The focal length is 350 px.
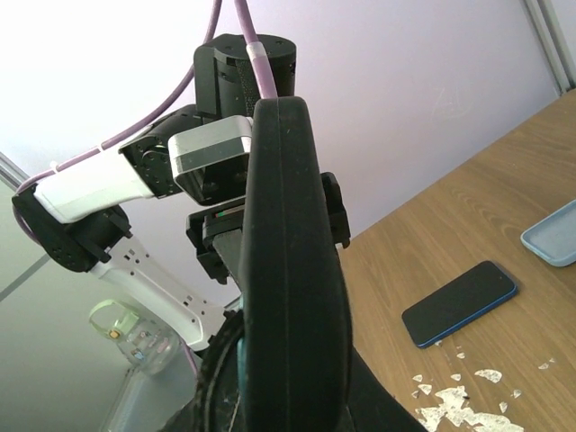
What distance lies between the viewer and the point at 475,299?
0.451m

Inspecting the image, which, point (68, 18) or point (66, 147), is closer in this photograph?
point (68, 18)

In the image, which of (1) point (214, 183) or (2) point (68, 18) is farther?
(2) point (68, 18)

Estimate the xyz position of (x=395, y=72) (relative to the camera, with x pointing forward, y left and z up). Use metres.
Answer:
(0.698, -0.212, 0.289)

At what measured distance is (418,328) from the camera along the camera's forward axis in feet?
1.565

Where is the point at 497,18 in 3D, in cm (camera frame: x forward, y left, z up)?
(66.4, -39.6, 37.9)

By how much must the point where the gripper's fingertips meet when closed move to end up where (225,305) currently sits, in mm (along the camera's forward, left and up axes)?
(827, 168, -198)

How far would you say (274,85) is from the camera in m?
0.237

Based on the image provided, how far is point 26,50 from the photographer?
657 millimetres

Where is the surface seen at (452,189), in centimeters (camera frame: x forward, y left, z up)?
(67.4, -31.3, 5.4)

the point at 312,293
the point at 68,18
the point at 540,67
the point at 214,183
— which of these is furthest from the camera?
the point at 540,67

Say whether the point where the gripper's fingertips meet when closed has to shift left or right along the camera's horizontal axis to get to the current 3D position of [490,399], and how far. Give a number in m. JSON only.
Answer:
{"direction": "right", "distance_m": 0.208}

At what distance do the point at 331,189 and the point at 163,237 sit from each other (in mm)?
694

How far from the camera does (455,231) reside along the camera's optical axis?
58.1cm

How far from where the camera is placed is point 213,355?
0.237ft

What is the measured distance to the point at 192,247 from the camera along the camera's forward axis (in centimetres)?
84.8

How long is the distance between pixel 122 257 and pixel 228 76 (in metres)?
0.339

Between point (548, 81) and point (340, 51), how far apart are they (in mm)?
435

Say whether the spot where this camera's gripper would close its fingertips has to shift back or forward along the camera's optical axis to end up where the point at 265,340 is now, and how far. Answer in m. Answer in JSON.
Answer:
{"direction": "back", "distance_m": 0.042}

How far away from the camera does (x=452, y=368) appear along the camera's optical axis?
1.350 feet

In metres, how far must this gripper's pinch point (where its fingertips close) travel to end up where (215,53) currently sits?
0.206

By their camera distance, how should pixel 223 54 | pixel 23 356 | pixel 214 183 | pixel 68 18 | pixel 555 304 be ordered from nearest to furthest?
1. pixel 214 183
2. pixel 223 54
3. pixel 555 304
4. pixel 68 18
5. pixel 23 356

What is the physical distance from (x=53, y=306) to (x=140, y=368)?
0.295m

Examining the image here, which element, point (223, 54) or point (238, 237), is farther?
point (223, 54)

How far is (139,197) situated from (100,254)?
0.504ft

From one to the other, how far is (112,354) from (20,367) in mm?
269

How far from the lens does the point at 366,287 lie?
0.621 meters
